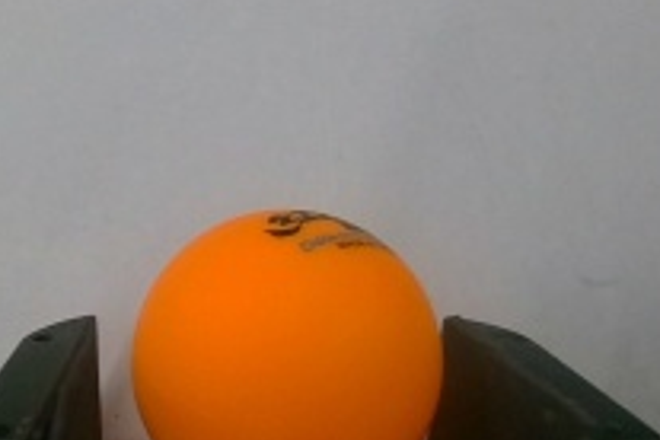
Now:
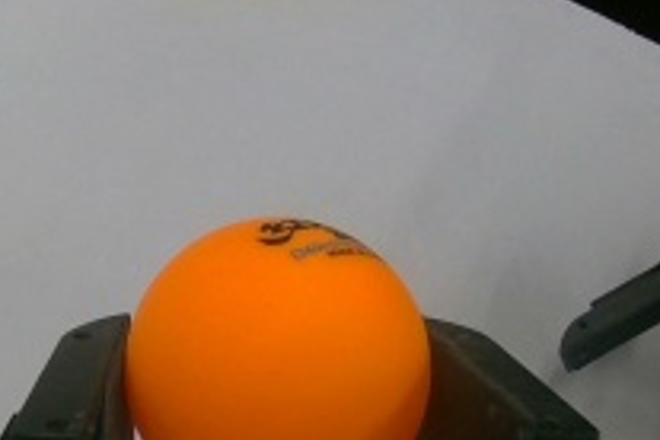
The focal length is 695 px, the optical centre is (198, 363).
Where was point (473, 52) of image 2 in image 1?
out of view
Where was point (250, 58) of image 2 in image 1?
out of view
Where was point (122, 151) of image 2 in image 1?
out of view
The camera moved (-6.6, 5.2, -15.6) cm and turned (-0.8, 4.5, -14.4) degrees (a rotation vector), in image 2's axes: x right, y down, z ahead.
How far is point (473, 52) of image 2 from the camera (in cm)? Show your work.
Same point in image 1: out of view, so can't triangulate
Depth ≈ 32.8 cm
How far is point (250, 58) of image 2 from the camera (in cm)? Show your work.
Same point in image 1: out of view, so can't triangulate
Depth ≈ 30.2 cm
